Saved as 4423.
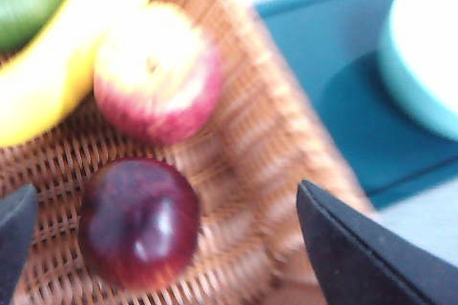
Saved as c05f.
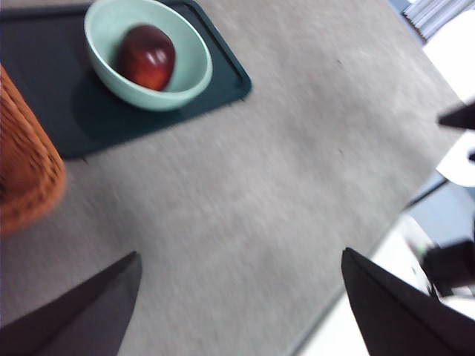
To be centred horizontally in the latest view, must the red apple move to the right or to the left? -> right
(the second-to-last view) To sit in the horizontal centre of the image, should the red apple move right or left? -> right
